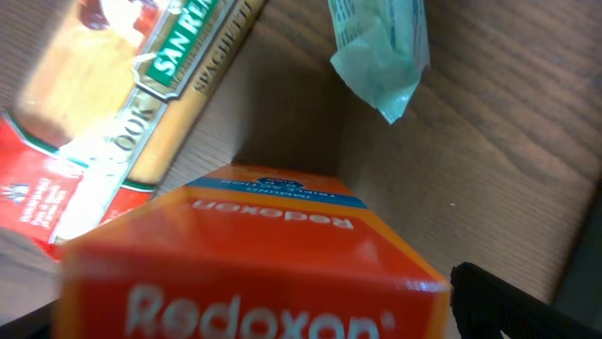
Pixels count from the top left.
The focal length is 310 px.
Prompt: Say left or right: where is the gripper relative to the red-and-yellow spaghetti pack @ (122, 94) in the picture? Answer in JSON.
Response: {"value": "right"}

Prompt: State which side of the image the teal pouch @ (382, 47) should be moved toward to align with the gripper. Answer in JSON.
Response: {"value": "left"}

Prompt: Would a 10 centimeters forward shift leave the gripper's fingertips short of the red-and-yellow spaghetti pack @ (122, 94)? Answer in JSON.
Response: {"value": false}

